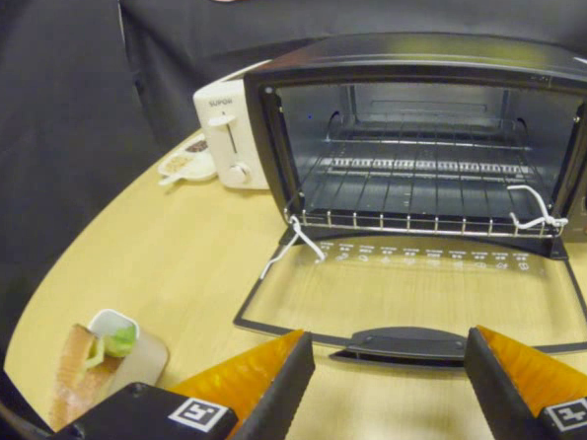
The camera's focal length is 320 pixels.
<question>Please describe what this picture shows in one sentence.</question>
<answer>A gripper with orange fingers faces a black toaster oven on a light wooden table, with a white toaster beside the oven and a pale cup lying near some bread-like food at the lower left.</answer>
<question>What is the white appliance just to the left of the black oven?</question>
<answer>It is a toaster.</answer>
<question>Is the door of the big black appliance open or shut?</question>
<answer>The door is open and folded down.</answer>
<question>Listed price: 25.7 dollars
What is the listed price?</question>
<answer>The listed price is 25.7 dollars.</answer>
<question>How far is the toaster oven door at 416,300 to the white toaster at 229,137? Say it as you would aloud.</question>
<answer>Two hundred eighty millimetres</answer>
